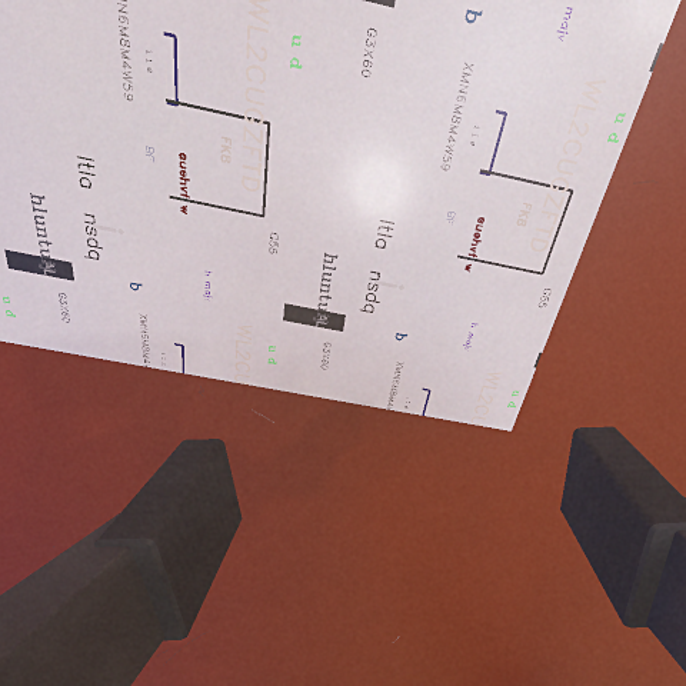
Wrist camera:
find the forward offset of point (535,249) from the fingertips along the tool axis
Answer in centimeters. 8.0 cm
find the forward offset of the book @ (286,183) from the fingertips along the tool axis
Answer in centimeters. 8.1 cm
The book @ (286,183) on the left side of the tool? Yes
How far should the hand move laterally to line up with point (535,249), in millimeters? Right: 54 mm
